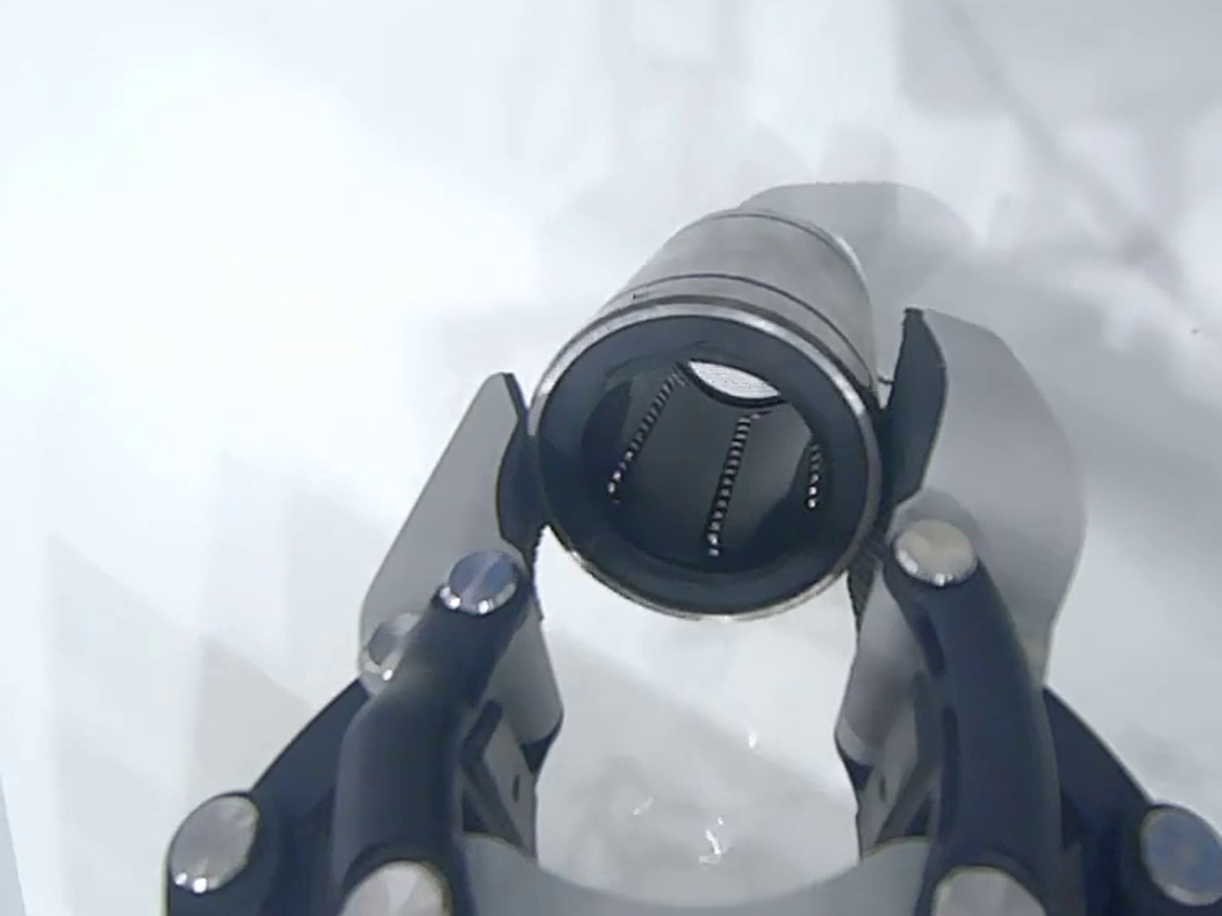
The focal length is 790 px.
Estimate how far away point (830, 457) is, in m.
0.103
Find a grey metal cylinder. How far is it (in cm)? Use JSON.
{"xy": [704, 431], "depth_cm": 13.1}
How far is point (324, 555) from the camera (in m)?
0.274
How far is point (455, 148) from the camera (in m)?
0.205
